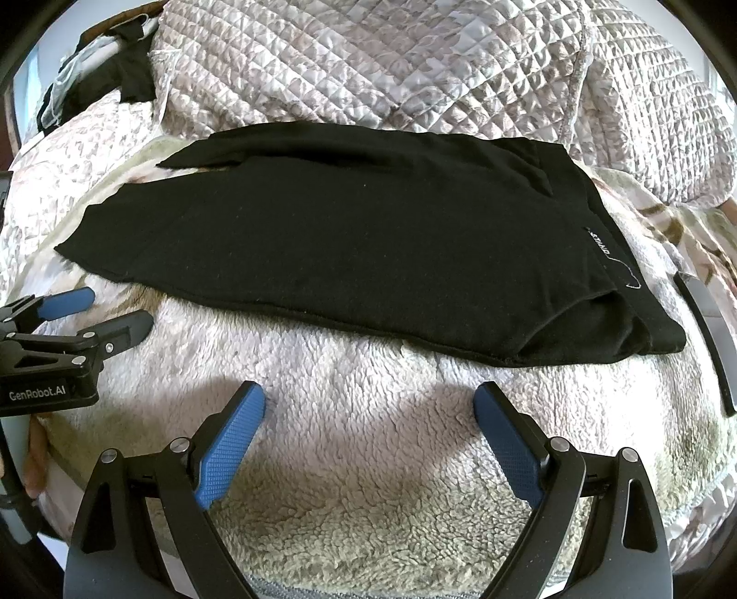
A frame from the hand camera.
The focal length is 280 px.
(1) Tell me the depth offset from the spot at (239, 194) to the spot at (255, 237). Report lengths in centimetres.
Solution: -4.0 cm
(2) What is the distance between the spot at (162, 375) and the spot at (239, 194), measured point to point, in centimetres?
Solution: 16.5 cm
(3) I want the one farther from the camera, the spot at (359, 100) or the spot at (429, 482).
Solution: The spot at (359, 100)
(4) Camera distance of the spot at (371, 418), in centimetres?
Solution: 10.1 cm
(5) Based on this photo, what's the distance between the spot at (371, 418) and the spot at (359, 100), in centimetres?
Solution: 45.5 cm
